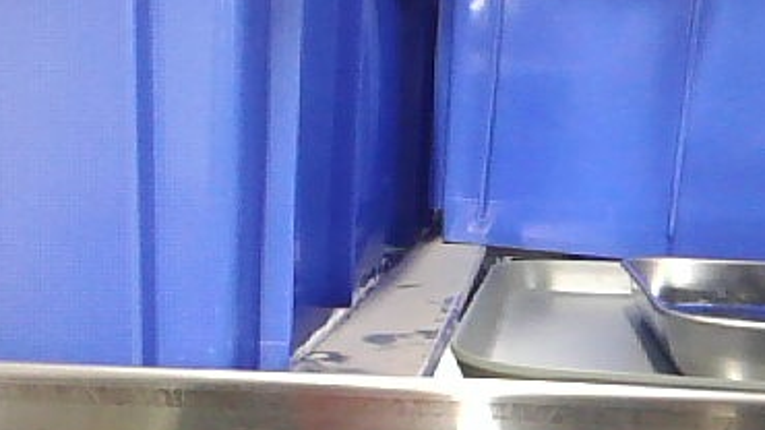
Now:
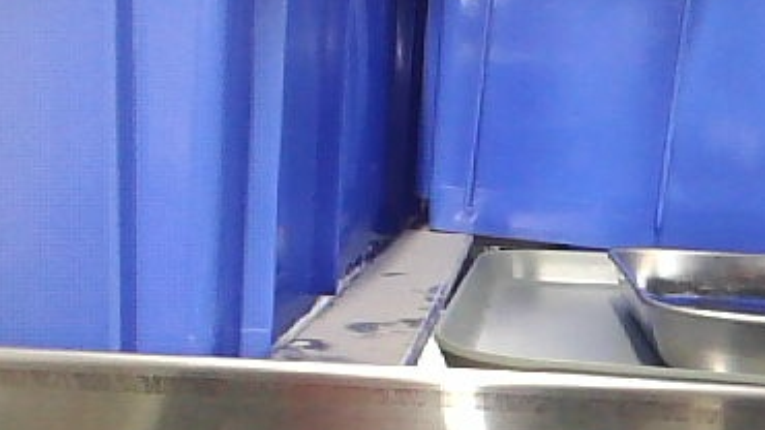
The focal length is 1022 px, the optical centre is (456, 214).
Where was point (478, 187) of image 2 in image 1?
[491, 198]
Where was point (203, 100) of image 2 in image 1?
[220, 116]
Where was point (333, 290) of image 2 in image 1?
[349, 302]
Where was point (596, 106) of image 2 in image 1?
[606, 116]
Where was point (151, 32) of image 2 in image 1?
[169, 50]
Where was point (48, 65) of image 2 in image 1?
[68, 84]
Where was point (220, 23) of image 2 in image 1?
[236, 41]
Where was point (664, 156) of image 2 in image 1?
[675, 164]
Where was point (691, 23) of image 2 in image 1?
[700, 33]
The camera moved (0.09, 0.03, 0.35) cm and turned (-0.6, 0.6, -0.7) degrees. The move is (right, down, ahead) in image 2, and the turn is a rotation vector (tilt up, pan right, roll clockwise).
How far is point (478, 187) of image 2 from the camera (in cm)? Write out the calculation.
In image 1: (491, 198)
Lens distortion: small
With the camera's turn undone = (491, 198) rotated by (0.6, -0.6, 0.7) degrees = (481, 188)
Shift in x = 481 - 478 = 3 px, too small to triangulate
Depth by eye ~ 53.3 cm
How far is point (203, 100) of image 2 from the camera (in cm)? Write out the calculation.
In image 1: (220, 116)
Lens distortion: small
With the camera's turn undone = (220, 116) rotated by (0.6, -0.6, 0.7) degrees = (210, 102)
Shift in x = 210 - 203 = 7 px, too small to triangulate
Depth by eye ~ 27.0 cm
